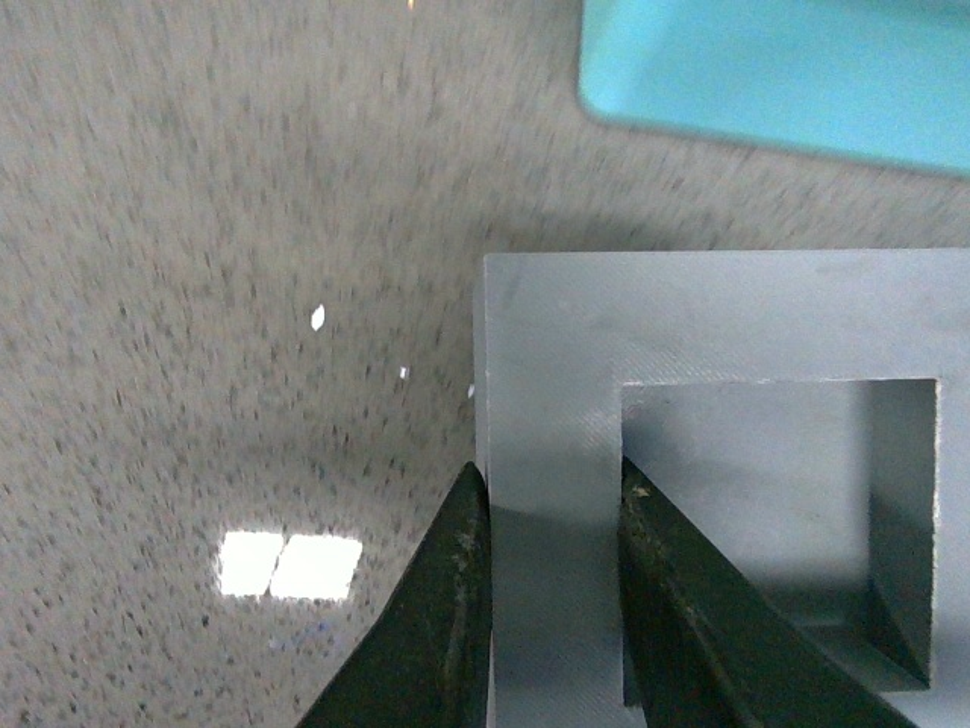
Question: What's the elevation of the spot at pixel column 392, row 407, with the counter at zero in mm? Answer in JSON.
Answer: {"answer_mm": 0}

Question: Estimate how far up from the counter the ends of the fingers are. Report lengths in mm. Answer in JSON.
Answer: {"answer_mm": 105}

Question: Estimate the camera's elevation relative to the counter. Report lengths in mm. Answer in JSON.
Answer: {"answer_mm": 206}

